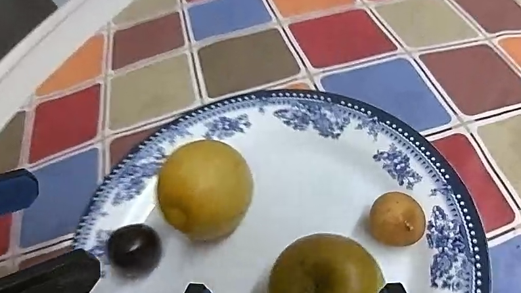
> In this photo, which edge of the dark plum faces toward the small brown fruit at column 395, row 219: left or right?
right
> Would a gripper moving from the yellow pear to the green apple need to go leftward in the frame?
no
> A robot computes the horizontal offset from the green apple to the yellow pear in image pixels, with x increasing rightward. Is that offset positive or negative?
negative
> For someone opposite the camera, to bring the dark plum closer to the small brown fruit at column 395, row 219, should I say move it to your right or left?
left
